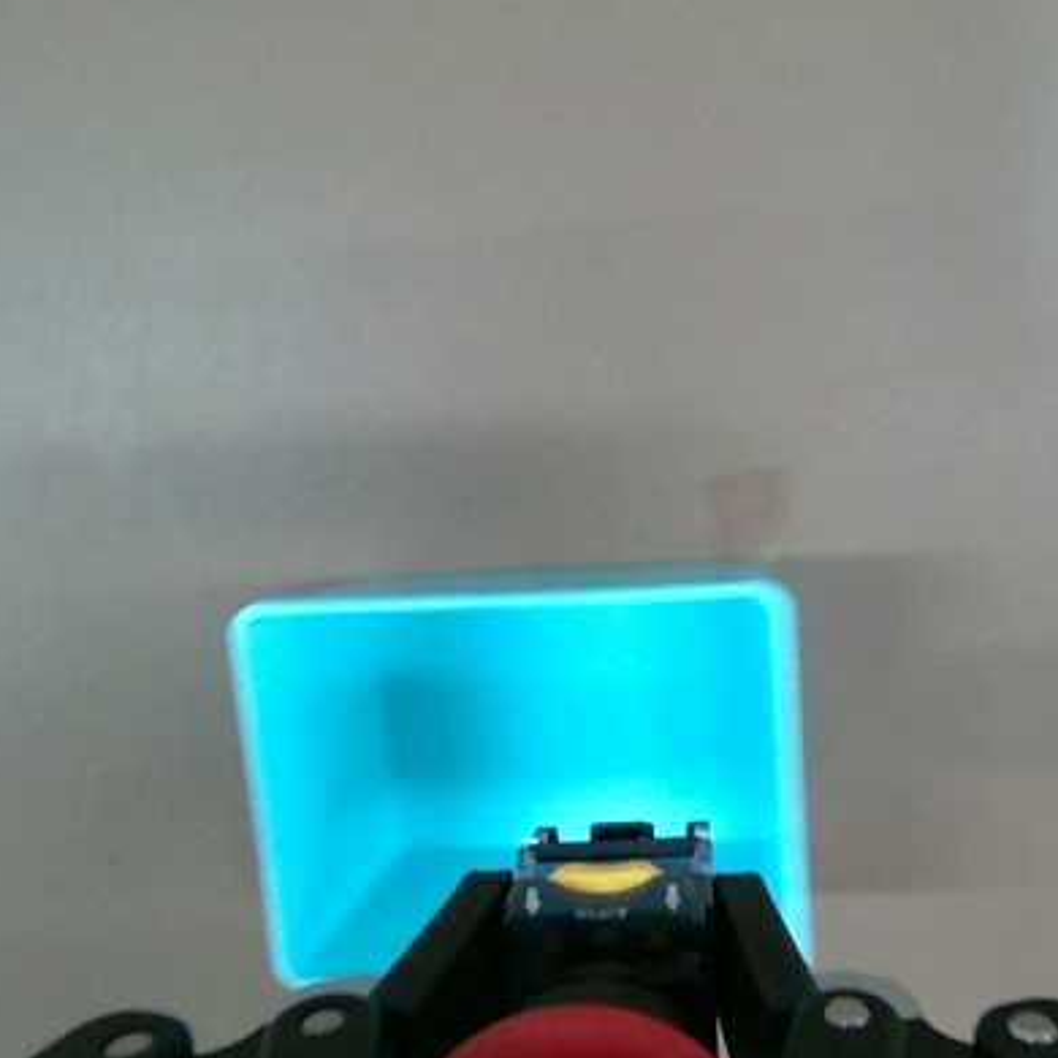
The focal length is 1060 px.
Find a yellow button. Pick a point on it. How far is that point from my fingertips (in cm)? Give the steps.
Where the fingertips would meet: at (615, 927), depth ≈ 16.4 cm
Yellow button: at (579, 877), depth ≈ 14.2 cm
Forward = object depth − fingertip depth = 14.2 − 16.4 = -2.2 cm
Right of the fingertips ≈ -0.4 cm
Down from the fingertips ≈ -1.5 cm
Total distance = √(forward² + right² + down²) = √((-2.2)² + (-0.4)² + (-1.5)²) = 2.7 cm
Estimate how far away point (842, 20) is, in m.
0.30
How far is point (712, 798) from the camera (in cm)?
34.5
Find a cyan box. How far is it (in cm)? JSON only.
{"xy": [429, 720], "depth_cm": 35.1}
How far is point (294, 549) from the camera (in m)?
0.35
